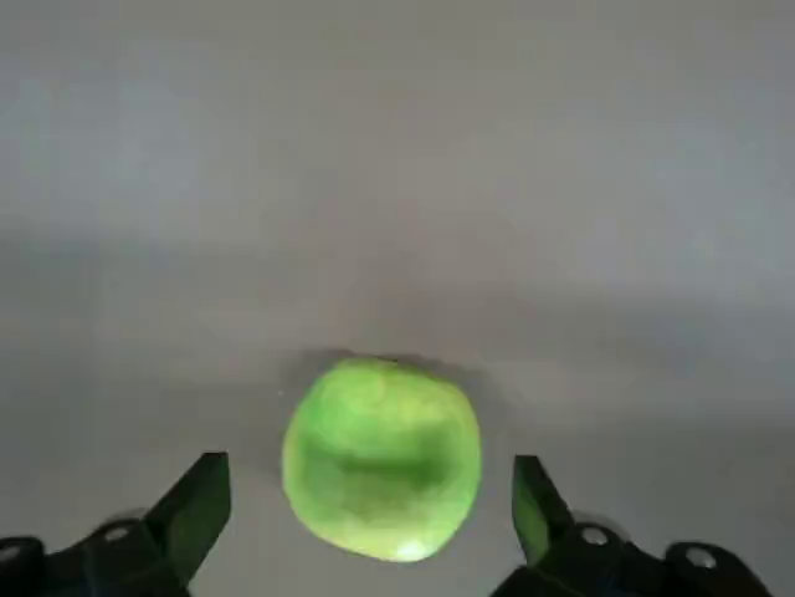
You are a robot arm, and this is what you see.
Fingertips to the green apple at pixel 381,453: how far? A rough figure will do.
2 cm.
